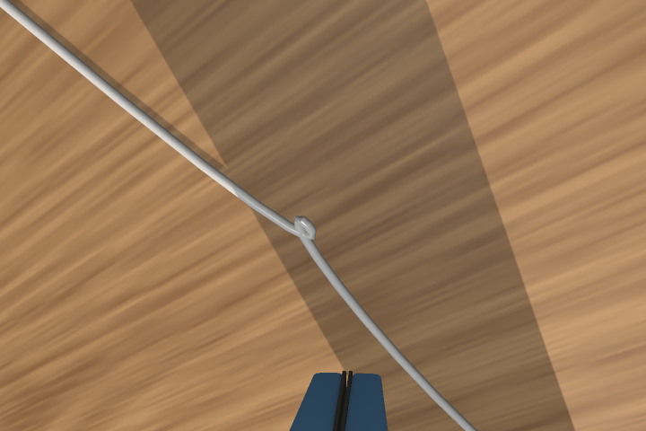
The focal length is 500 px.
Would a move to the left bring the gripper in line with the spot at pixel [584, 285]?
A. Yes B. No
B. No
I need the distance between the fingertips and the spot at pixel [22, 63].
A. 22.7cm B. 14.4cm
B. 14.4cm
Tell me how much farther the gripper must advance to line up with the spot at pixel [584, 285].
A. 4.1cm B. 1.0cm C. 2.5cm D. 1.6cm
A. 4.1cm
